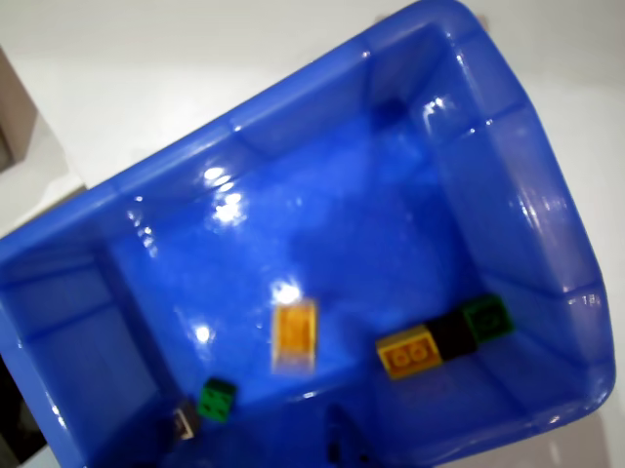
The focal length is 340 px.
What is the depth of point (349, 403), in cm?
17.6
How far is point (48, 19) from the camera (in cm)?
19.0
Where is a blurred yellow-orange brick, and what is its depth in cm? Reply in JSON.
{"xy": [294, 335], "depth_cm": 19.5}
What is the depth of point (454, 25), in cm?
10.7
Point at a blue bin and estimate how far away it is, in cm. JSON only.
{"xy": [527, 214], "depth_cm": 11.1}
